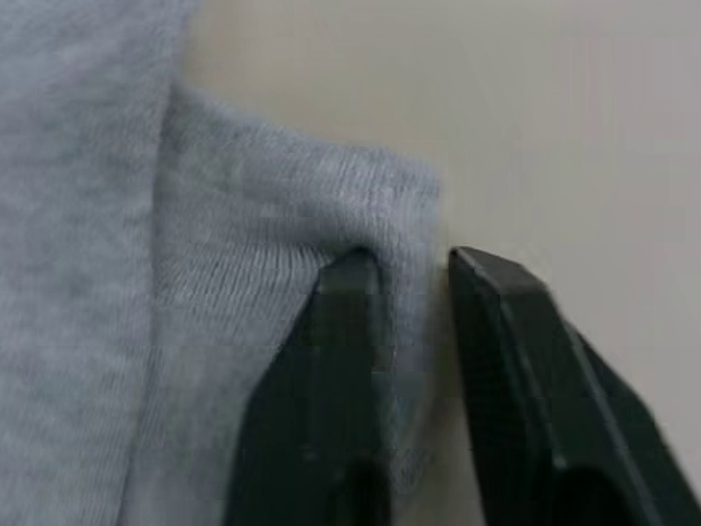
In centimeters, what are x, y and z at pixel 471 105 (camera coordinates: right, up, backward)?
(2.1, 2.8, -10.9)

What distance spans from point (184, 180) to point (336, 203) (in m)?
0.024

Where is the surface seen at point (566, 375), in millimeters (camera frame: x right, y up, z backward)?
(22, -11, -66)

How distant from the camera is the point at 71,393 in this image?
0.085m

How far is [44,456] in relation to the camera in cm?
8.3

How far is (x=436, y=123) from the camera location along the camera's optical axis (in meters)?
0.106

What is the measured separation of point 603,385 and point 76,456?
65mm

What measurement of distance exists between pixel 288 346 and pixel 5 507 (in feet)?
0.140

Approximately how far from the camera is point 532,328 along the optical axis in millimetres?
71

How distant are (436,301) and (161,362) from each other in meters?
0.040

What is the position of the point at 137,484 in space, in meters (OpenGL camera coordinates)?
(-0.028, -0.029, -0.083)

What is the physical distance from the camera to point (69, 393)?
0.279ft

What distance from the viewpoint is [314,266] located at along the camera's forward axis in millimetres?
91

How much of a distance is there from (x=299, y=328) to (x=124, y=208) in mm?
35

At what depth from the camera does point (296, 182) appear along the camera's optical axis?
0.303 ft

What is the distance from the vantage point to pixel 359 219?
91 millimetres

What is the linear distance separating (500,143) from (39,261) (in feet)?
0.244

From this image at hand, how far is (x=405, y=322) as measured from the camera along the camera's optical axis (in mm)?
87
